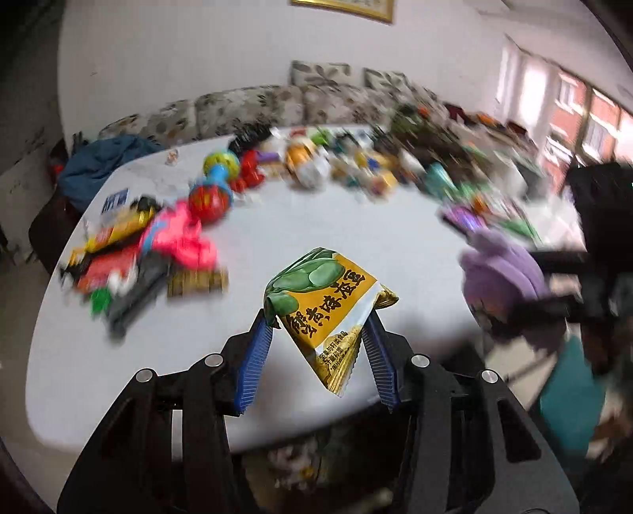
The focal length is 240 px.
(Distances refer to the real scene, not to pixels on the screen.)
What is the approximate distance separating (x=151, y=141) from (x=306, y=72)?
49.13 inches

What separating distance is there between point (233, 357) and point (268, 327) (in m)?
0.032

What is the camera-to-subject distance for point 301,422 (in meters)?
0.153

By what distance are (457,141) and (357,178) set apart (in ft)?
0.823

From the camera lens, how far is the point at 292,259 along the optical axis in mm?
281

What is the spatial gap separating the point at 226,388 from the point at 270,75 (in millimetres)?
2025

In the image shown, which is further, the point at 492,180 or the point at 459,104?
the point at 459,104

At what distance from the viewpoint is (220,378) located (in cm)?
6.9

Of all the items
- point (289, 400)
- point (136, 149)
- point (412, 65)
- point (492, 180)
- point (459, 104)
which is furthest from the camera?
point (459, 104)

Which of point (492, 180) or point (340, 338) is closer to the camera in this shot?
point (340, 338)

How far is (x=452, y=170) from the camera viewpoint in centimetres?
43.4

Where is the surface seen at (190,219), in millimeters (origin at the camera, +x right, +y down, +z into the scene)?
(-171, -51, 293)

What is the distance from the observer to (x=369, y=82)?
1.727 meters

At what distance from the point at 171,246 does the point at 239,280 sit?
0.091 meters

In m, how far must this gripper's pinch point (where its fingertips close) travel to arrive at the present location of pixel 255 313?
0.113

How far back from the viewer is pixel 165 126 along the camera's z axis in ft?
4.003

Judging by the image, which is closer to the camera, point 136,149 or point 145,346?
point 145,346

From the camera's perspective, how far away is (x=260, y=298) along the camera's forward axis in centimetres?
23.8

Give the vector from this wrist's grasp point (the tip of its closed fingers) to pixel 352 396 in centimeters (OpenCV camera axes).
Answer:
(2.8, 7.6, 3.9)

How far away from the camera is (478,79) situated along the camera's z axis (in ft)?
6.757

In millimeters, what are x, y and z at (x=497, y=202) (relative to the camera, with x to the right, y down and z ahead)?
(371, -113, 394)

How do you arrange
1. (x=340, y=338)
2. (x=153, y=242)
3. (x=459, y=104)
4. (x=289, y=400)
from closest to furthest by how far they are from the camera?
(x=340, y=338) < (x=289, y=400) < (x=153, y=242) < (x=459, y=104)

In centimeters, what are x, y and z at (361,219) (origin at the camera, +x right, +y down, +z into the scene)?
(6.2, -5.5, 35.0)

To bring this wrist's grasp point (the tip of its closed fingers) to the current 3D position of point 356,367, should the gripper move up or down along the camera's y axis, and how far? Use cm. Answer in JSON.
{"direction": "down", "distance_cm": 5.9}

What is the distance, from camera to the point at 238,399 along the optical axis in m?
0.063

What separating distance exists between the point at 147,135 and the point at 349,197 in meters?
1.606

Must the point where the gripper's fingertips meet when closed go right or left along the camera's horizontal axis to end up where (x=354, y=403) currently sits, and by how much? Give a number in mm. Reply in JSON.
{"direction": "right", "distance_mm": 29}
